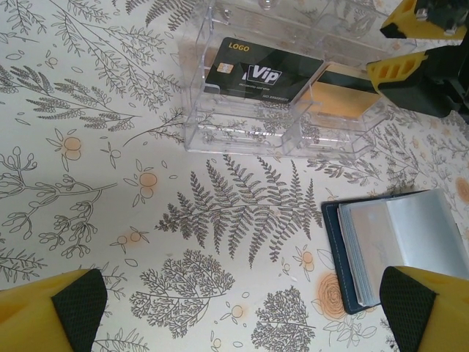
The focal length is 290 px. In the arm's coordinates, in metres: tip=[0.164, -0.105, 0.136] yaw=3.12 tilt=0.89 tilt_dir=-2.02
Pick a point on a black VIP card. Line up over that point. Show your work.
Black VIP card: at (248, 70)
Spot straight below the gripper: (161, 278)
Gap right in the image ≈ 0.043 m
Gap up in the image ≈ 0.148 m
Image right, in the arm's axes = (cos(yaw), sin(yaw)) = (cos(3.12), sin(3.12)) = (-1.000, 0.022)
Image up, in the arm's axes = (-sin(yaw), cos(yaw)) = (-0.022, -1.000)
Move = gap right × image right + gap up × image up = 0.043 × (-1.000, 0.022) + 0.148 × (-0.022, -1.000) = (-0.046, -0.147) m
Goal = tip + move = (0.164, -0.105) + (-0.046, -0.147) = (0.118, -0.252) m
Distance to move = √((-0.046)² + (-0.147)²) = 0.154 m
Lined up before moving (within 0.02 m)? 0.154 ≥ 0.02, so no
